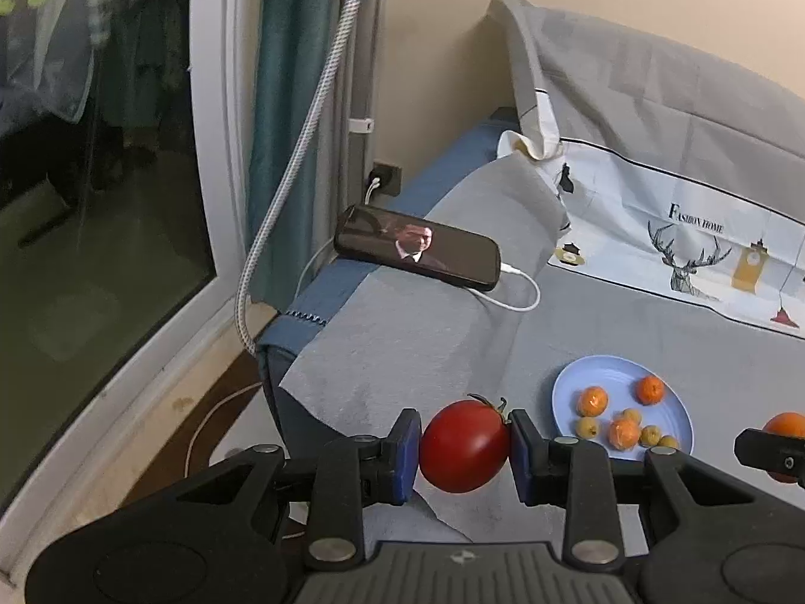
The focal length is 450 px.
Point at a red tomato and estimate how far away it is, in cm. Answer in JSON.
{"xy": [464, 444], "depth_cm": 12.8}
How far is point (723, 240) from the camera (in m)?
0.78
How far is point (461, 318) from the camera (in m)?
0.40
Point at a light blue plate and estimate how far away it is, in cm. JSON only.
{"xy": [575, 375], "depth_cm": 55.7}
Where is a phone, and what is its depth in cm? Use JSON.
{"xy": [415, 246], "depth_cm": 42.9}
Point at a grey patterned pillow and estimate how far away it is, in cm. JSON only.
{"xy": [719, 162], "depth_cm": 71.7}
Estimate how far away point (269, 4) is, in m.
0.69
